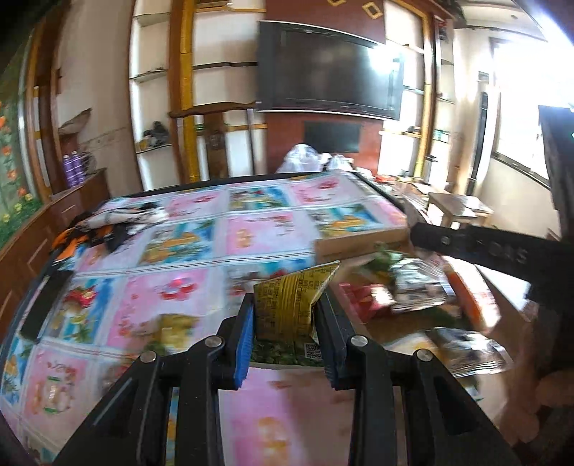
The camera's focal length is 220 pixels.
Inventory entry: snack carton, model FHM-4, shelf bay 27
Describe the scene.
A black gripper holds a shiny gold and dark packet over a table with a colourful patterned cloth. To the right is an open cardboard box with several packets in it, and a hand is visible at the right edge. Behind the table are a wooden chair, shelves and a large dark screen on the wall.
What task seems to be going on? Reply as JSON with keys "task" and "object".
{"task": "moving a packet between the table and a cardboard box", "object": "shiny gold and dark packet"}
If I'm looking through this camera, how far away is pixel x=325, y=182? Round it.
0.55 meters from the camera.
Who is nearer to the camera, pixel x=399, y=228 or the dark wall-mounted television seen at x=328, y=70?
Pixel x=399, y=228 sits closer.
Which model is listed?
FHM-4
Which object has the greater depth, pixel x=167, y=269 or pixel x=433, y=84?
Pixel x=433, y=84 sits farther back.
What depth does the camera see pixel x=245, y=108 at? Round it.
Around 0.95 meters.
